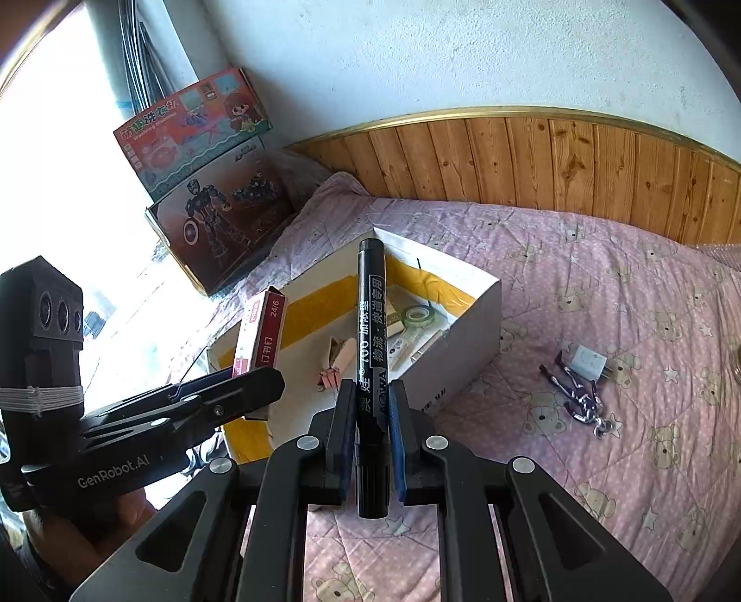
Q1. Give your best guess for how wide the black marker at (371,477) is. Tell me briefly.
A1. I'd put it at 13 mm.

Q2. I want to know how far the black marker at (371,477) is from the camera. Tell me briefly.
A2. That's 103 mm.

